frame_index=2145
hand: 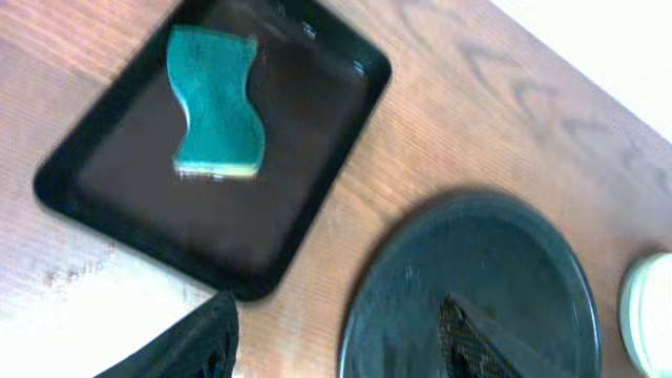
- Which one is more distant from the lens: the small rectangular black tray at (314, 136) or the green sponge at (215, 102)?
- The small rectangular black tray
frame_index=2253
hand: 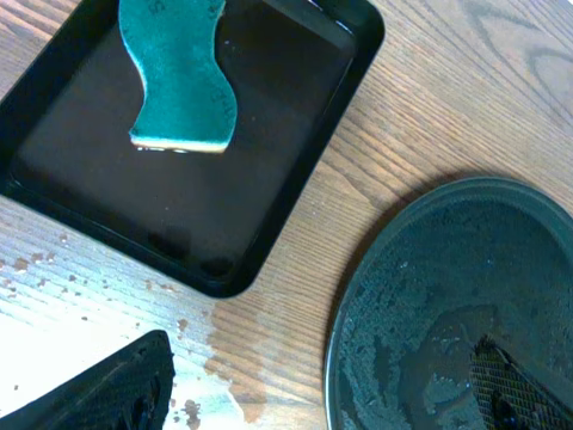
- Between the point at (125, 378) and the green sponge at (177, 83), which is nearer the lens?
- The point at (125, 378)
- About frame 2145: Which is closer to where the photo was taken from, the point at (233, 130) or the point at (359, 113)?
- The point at (233, 130)
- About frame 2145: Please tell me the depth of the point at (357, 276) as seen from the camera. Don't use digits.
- Thirty-four centimetres
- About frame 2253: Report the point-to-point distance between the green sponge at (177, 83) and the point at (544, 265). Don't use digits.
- Forty-one centimetres
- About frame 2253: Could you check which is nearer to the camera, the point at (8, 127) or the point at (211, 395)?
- The point at (8, 127)
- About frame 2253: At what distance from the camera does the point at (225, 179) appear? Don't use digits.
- Thirty-one centimetres
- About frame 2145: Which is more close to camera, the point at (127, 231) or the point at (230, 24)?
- The point at (127, 231)
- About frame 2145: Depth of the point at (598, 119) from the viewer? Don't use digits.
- Fifty-two centimetres
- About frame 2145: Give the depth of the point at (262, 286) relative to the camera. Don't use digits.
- Thirty centimetres
